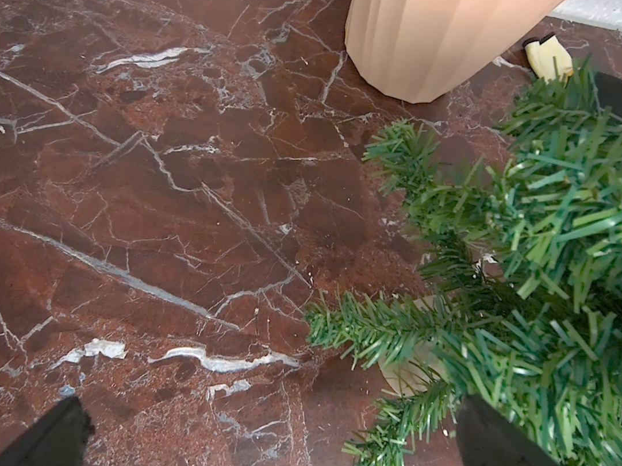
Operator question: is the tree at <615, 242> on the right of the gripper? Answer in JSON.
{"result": true}
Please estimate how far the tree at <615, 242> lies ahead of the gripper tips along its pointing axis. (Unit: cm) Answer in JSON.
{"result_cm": 4.9}
